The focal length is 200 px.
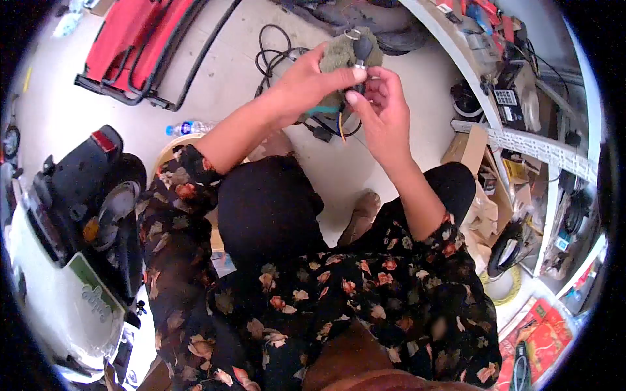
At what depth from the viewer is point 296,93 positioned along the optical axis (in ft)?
0.67

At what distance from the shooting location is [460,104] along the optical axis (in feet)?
1.90

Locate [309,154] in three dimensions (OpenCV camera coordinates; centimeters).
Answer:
(1.2, -11.8, 68.0)

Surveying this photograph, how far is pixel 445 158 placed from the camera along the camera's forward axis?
68.1 centimetres

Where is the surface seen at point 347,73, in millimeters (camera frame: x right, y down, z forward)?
(46, -130, 197)

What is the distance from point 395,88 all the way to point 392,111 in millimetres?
31

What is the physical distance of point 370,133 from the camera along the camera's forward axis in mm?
236

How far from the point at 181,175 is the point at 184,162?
0.02 metres

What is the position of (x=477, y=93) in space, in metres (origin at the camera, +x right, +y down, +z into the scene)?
(0.532, -0.297, 0.398)

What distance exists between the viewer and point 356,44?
19.2cm

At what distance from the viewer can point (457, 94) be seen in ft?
1.86

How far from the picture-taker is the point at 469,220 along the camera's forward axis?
2.812ft

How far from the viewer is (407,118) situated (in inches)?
8.62

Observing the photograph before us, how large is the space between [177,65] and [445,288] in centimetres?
89.6

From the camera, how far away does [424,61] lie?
0.59m
